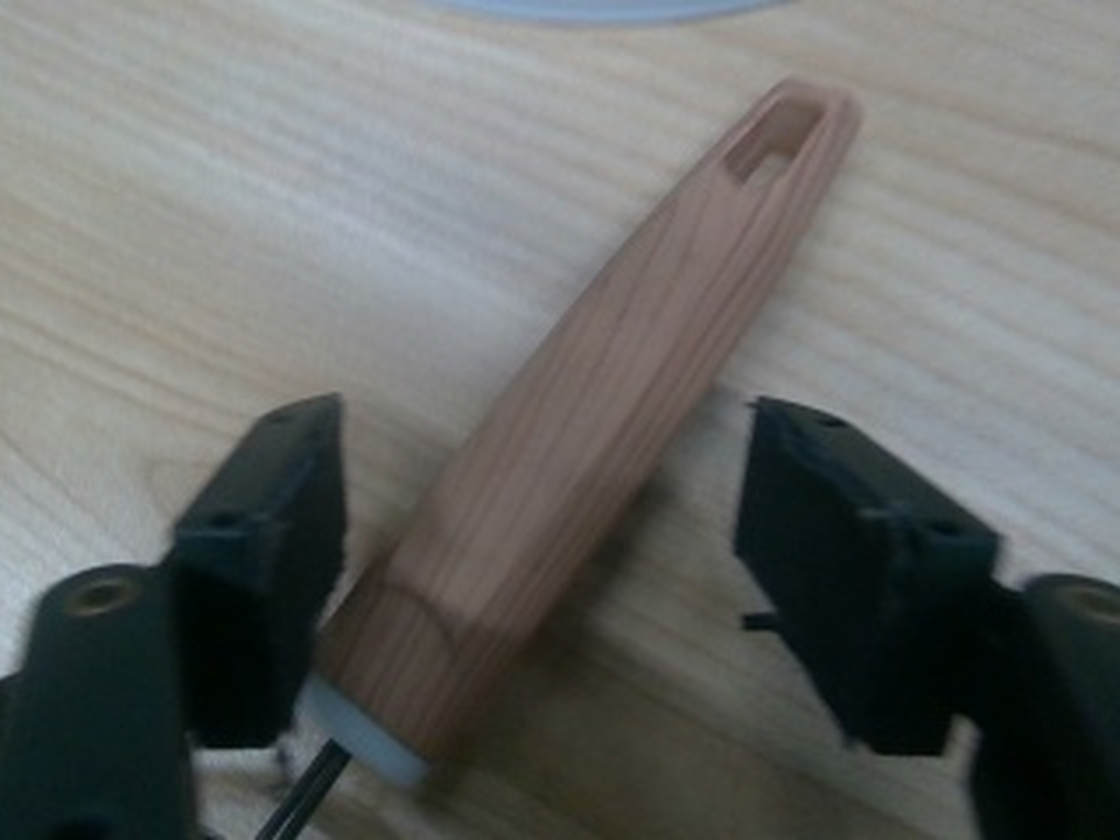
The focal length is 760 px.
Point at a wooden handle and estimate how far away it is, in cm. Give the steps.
Position in the image: (603, 411)
Edge pixels: (368, 709), (832, 95)
Size in the image = sqrt((832 - 368)**2 + (709 - 95)**2) = 770 px
Physical size ~ 11.7 cm
Depth = focal length * physical size / size in the image = 760 * 11.7 / 770 = 11.5 cm
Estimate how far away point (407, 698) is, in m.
0.101
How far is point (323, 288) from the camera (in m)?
0.129
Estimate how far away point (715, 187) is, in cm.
11.7
